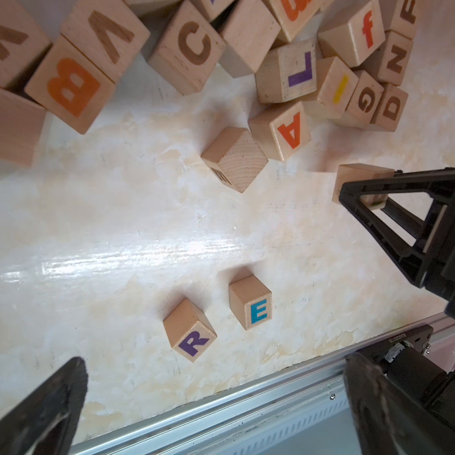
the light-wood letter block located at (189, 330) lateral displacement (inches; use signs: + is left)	0.7
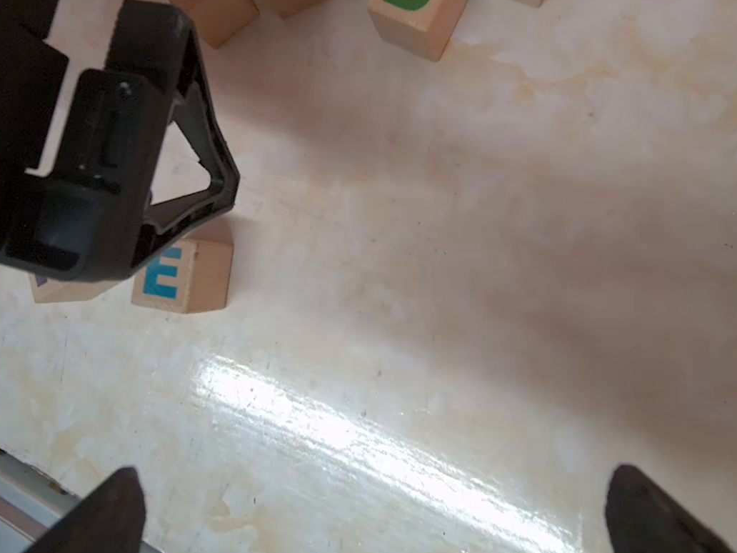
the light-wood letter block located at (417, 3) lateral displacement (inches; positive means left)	-0.7
